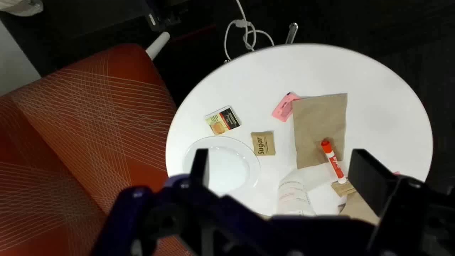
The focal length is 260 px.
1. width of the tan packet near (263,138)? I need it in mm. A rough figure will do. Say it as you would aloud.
forty-six millimetres
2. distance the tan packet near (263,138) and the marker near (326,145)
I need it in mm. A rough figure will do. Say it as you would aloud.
one hundred thirty-three millimetres
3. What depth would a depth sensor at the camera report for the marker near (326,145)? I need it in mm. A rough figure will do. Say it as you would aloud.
five hundred fifty-two millimetres
